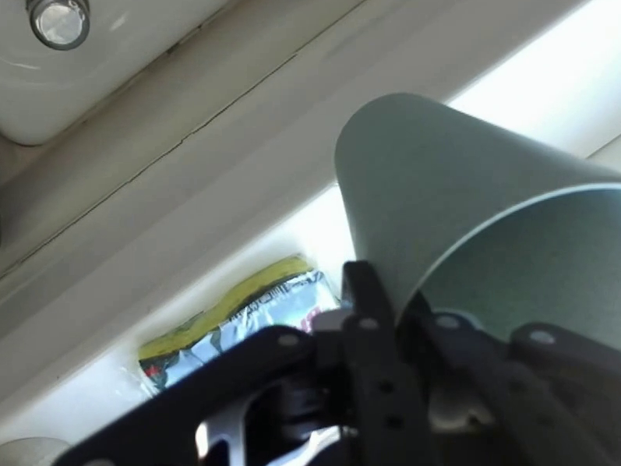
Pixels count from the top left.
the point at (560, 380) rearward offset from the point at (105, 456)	0.03 metres
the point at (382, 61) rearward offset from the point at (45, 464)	0.07 metres
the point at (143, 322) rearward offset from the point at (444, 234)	0.18 metres
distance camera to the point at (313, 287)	0.32 metres
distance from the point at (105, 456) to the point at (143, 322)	0.24 metres
